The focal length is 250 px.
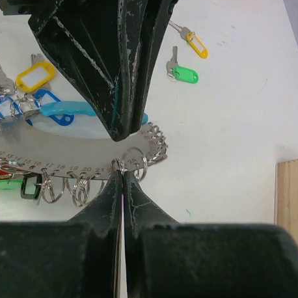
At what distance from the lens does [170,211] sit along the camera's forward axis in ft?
1.037

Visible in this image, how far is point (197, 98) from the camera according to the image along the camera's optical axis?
38.7 cm

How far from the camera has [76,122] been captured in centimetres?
28.0

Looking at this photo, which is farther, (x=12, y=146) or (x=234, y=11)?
(x=234, y=11)

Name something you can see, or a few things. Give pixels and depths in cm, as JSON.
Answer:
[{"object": "grey curved plate", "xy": [49, 151], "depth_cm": 19.9}]

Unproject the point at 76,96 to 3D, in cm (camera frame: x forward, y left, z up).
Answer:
(28.7, 8.4, 6.1)

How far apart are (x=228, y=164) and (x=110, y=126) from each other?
272 mm

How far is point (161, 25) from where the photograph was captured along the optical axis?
0.447ft

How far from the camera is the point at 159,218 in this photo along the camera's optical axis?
0.269ft

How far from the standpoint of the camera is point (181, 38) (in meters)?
0.402

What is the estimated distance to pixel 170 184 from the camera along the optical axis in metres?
0.327

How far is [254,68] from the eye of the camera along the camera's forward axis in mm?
479

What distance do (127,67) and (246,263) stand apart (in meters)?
0.113

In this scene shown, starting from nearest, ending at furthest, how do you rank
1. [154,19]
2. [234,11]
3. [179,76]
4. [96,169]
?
1. [154,19]
2. [96,169]
3. [179,76]
4. [234,11]

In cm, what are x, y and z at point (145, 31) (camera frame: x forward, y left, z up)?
(13.6, 0.2, 6.3)

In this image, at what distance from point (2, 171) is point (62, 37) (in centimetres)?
12.7

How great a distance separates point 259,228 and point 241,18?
0.555 m

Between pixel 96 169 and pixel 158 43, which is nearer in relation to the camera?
pixel 158 43
